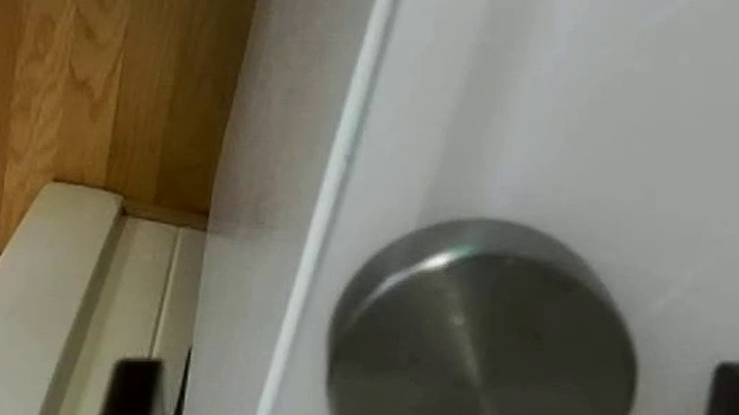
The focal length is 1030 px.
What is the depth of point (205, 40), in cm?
110.0
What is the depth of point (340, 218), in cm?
15.5
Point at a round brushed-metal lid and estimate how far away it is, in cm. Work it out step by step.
Location: (482, 367)
Opposite edges: (326, 367), (637, 367)
Apparent size = 637 - 326 = 311 px
Physical size: about 4.5 cm
Distance = focal length * physical size / apparent size = 1030 * 4.5 / 311 = 14.9 cm
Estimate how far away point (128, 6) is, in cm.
108.5
